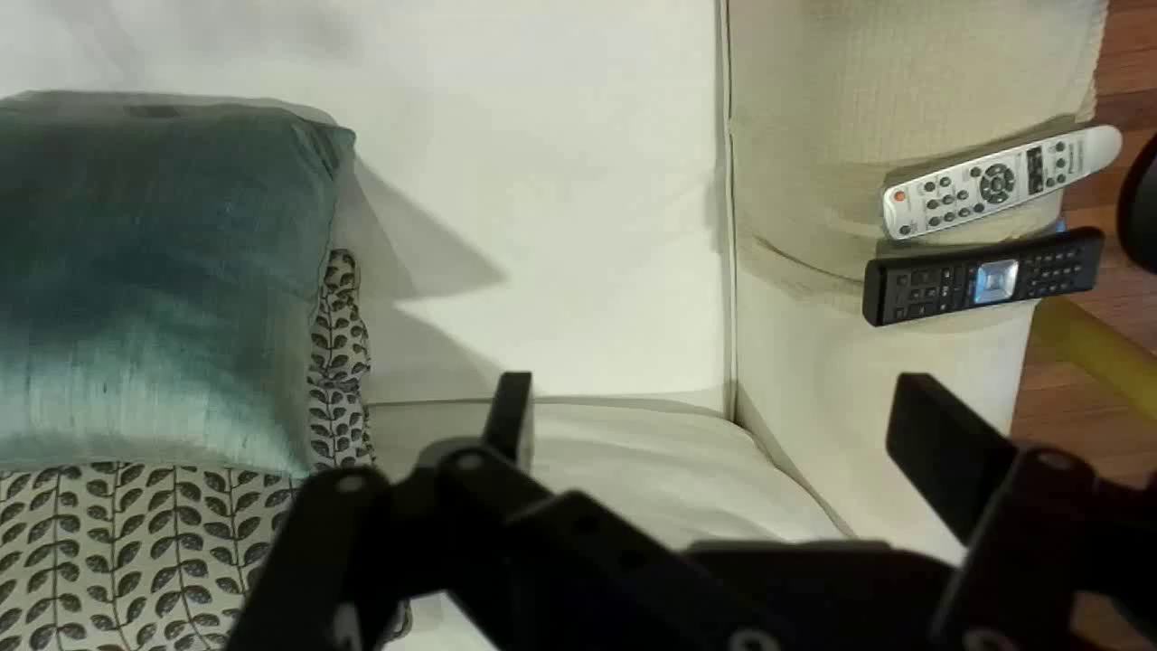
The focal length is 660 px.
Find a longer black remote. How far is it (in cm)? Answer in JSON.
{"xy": [937, 283], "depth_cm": 49.8}
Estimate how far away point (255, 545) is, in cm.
53.0
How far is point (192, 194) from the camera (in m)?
0.548
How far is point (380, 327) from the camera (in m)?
0.779
